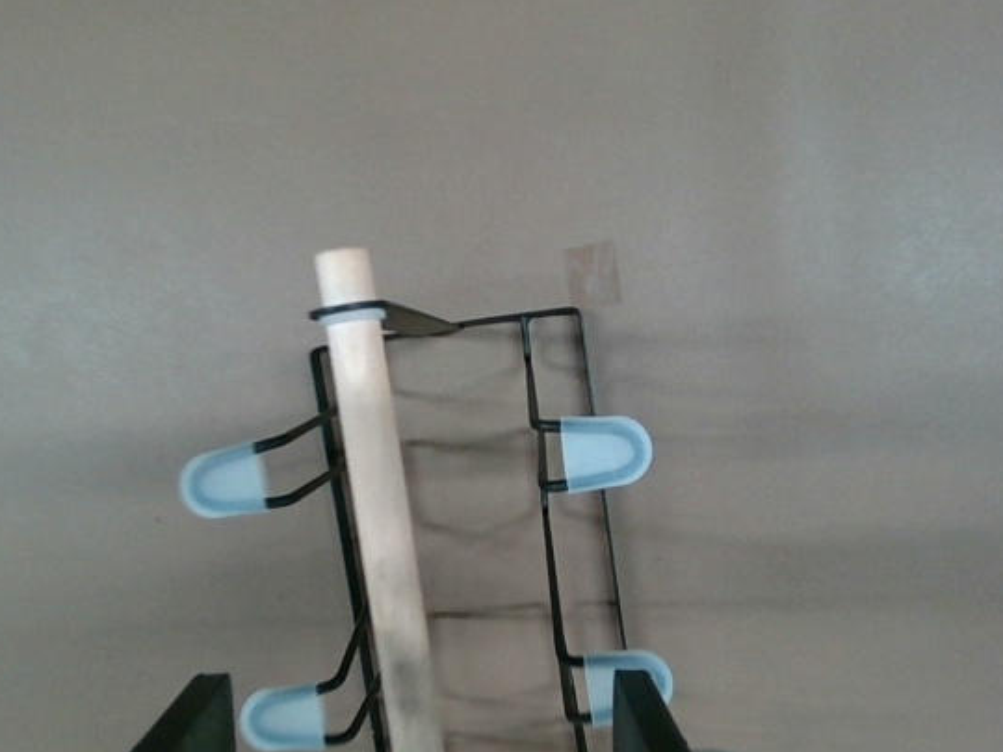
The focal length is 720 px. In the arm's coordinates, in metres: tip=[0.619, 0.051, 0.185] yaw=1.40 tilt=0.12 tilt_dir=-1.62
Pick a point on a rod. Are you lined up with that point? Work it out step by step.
Rod: pixel (385, 559)
Where the gripper would land: (438, 657)
Offset right in the image ≈ -0.012 m
Offset up in the image ≈ 0.026 m
Image right, in the arm's axes = (cos(yaw), sin(yaw)) = (cos(1.40), sin(1.40)) = (0.170, 0.985)
Image up, in the arm's axes = (-sin(yaw), cos(yaw)) = (-0.985, 0.170)
Move = offset right × image right + offset up × image up = -0.012 × (0.170, 0.985) + 0.026 × (-0.985, 0.170) = (-0.028, -0.007) m
Target = tip + move = (0.619, 0.051) + (-0.028, -0.007) = (0.591, 0.044) m
Distance to move = √((-0.028)² + (-0.007)²) = 0.029 m
Lined up (within 0.02 m)? 0.029 ≥ 0.02, so no
